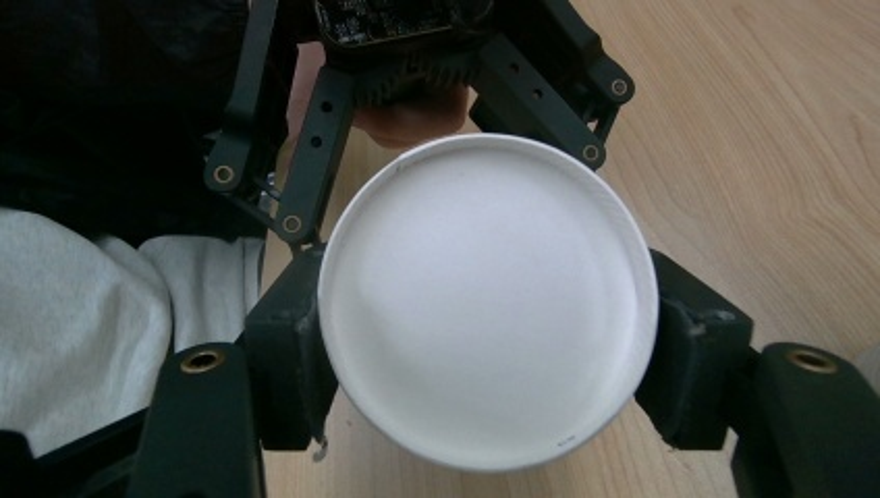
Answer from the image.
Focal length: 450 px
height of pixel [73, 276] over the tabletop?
roughly 1.9 in
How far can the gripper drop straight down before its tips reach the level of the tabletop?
roughly 4.6 in
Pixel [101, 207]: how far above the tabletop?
roughly 1.4 in
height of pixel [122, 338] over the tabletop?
roughly 0.8 in
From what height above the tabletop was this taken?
roughly 8.4 in
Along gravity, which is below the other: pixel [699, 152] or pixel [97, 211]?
pixel [699, 152]
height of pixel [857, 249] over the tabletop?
roughly 0.0 in
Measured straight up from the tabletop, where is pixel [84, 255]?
roughly 1.8 in
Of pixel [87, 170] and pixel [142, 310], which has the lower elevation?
pixel [142, 310]
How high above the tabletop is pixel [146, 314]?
roughly 0.7 in
